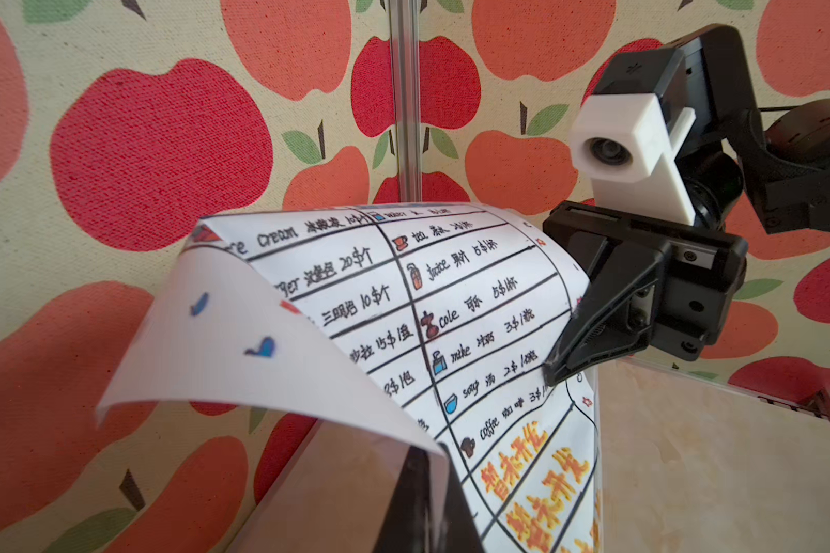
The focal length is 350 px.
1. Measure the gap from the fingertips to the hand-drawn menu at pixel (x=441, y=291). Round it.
2 inches.
